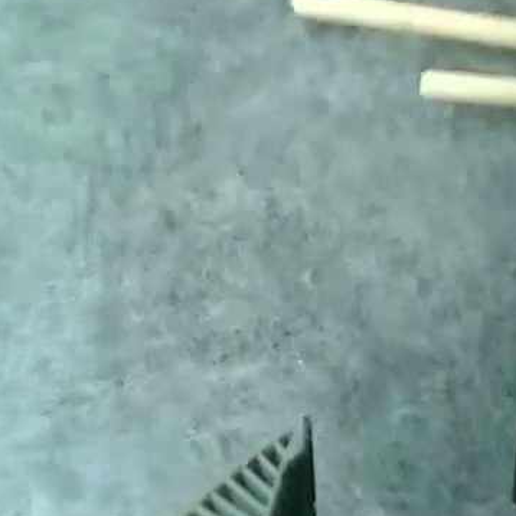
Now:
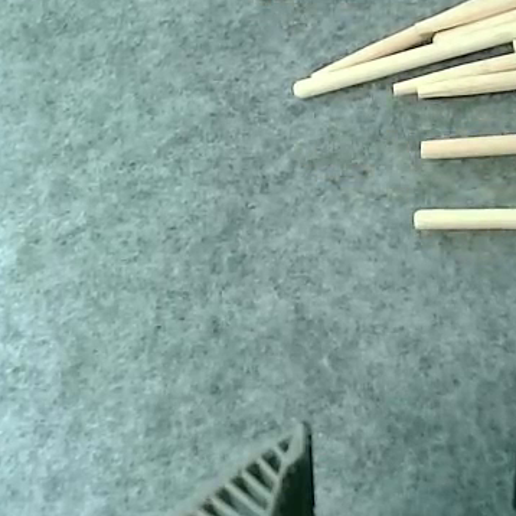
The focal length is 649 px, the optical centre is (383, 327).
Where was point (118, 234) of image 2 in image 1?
[30, 79]
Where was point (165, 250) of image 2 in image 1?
[94, 108]
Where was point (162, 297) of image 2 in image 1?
[94, 173]
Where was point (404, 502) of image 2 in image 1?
[391, 443]
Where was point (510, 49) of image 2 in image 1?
out of view
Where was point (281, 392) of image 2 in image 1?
[251, 309]
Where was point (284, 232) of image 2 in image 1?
[251, 100]
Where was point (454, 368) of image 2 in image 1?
[456, 296]
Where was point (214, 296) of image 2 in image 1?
[162, 178]
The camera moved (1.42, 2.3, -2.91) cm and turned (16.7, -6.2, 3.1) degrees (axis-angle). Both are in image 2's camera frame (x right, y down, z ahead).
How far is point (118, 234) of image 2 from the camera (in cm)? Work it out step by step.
In image 1: (30, 79)
Lens distortion: small
With the camera's turn undone = (30, 79) rotated by (-16.7, 6.2, -3.1) degrees = (127, 301)
Disparity in y = 301 - 234 = 67 px
Pixels from centre = 301 - 327 = -26 px
Depth = (focal length × move down - pixels from centre × move ahead) / disparity = (649 × 2.3 - (-26) × (-2.91)) / 67 = (1492.7 - 75.66) / 67 = 1417.04 / 67 = 21.1 cm
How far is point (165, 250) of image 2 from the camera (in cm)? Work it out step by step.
In image 1: (94, 108)
Lens distortion: small
With the camera's turn undone = (94, 108) rotated by (-16.7, 6.2, -3.1) degrees = (181, 322)
Disparity in y = 322 - 250 = 72 px
Pixels from centre = 322 - 327 = -5 px
Depth = (focal length × move down - pixels from centre × move ahead) / disparity = (649 × 2.3 - (-5) × (-2.91)) / 72 = (1492.7 - 14.55) / 72 = 1478.15 / 72 = 20.5 cm
